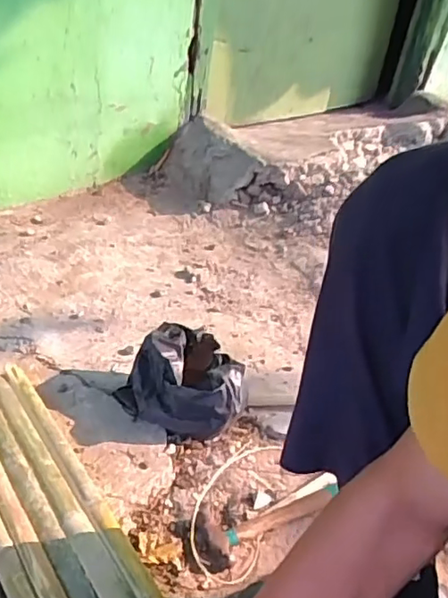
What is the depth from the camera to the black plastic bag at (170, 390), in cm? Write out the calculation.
Edge pixels: (137, 349), (243, 411)
Physical size across the view ≈ 19.4 cm
Apparent size = √((243 − 137)² + (411 − 349)²) = 123 px
Focal length ≈ 570 px
Distance from the camera = focal length × physical size ÷ apparent size = 570 × 19.4 ÷ 123 = 89.9 cm
